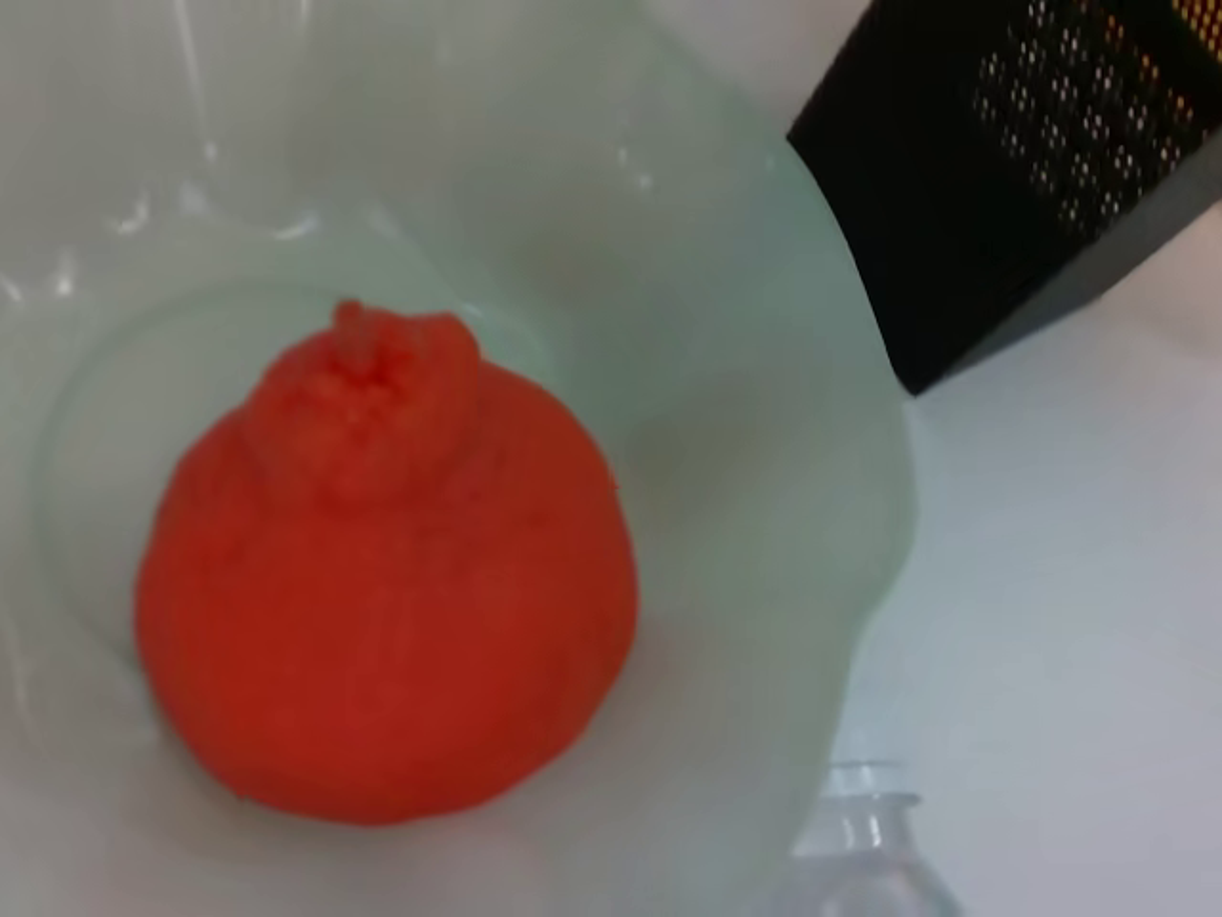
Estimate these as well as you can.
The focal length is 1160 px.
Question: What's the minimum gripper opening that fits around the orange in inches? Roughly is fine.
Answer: 3 inches

